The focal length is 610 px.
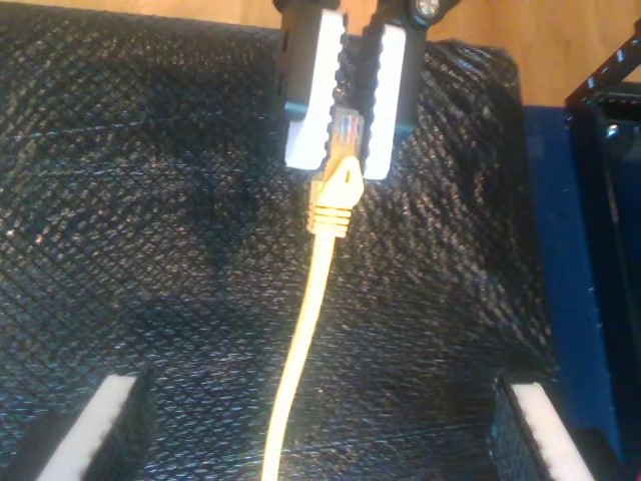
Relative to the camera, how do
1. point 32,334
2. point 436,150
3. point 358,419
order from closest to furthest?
point 32,334 < point 358,419 < point 436,150

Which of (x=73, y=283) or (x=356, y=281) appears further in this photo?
(x=356, y=281)

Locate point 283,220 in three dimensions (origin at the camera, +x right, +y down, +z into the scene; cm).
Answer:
(-3.4, -1.3, 48.0)

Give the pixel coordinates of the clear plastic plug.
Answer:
(347, 128)

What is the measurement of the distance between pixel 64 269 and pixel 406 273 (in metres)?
0.257

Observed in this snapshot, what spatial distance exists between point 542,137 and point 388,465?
359mm

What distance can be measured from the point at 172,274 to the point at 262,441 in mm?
137

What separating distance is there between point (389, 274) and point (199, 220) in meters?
0.155

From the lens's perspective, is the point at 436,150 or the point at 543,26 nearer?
the point at 436,150

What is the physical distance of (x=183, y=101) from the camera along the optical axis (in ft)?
1.597

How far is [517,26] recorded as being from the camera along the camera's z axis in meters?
1.650

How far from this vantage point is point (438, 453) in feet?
1.505

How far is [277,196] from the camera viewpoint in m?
0.484

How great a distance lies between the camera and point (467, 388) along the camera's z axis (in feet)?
1.575

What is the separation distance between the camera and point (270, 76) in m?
0.509

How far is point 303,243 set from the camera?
47.9cm

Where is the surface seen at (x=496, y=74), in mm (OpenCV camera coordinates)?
(155, -150, 565)

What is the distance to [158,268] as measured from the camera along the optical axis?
0.449m
